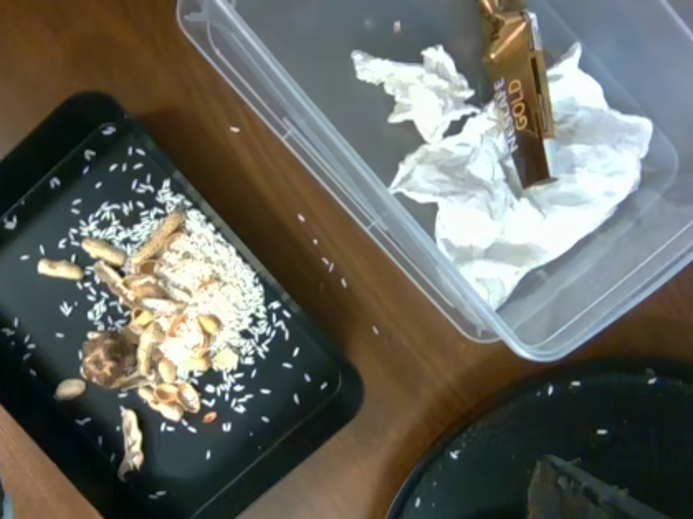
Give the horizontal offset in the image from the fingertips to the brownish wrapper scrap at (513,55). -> The side-to-side move that centers the gripper on the brownish wrapper scrap at (513,55) is 152mm right.
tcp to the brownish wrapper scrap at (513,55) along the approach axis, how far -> The brownish wrapper scrap at (513,55) lies ahead of the gripper tips, along the gripper axis, by 297mm.
